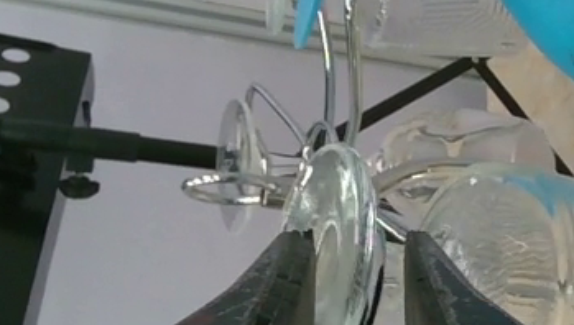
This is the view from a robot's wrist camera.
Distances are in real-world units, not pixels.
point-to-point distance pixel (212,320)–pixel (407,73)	824 mm
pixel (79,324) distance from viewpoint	750 mm
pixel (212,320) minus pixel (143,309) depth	-669 mm
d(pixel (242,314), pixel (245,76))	760 mm
